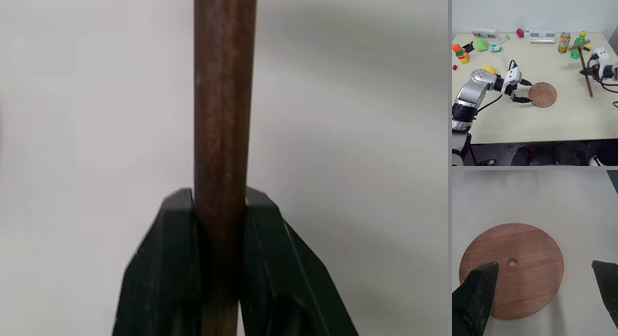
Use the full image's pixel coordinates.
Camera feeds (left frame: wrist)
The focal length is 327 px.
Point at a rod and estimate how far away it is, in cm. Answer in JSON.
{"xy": [224, 94], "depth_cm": 6.8}
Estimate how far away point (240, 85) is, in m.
0.069
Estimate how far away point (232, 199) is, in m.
0.072
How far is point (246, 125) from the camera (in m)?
0.072
